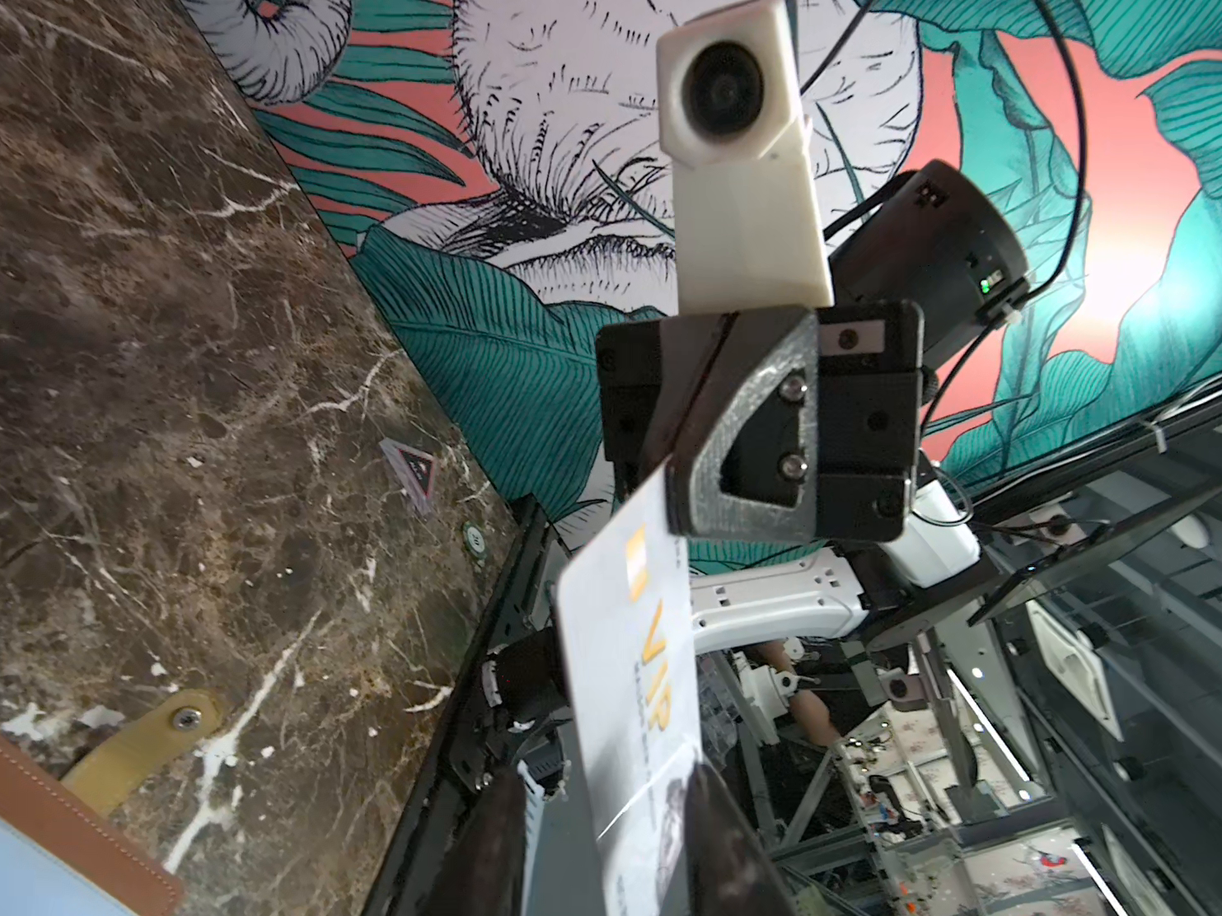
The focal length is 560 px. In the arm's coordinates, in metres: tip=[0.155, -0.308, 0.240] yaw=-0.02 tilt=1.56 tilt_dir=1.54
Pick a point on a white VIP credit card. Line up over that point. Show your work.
White VIP credit card: pixel (624, 591)
Going straight down, the gripper lands at: (593, 798)
Error right in the image ~ -0.021 m (measured in the arm's xy plane; from this camera angle, the point appears right of the landing spot)
Error up in the image ~ 0.016 m
Image right, in the arm's axes = (cos(yaw), sin(yaw)) = (cos(-0.02), sin(-0.02)) = (1.000, -0.020)
Image up, in the arm's axes = (-sin(yaw), cos(yaw)) = (0.020, 1.000)
Move = error right * image right + error up * image up = -0.021 * (1.000, -0.020) + 0.016 * (0.020, 1.000) = (-0.021, 0.016) m
Target = tip + move = (0.155, -0.308) + (-0.021, 0.016) = (0.134, -0.292) m
Distance to move = sqrt((-0.021)**2 + 0.016**2) = 0.026 m
Lined up before the move (within 0.02 m)? 0.026 >= 0.02, so no
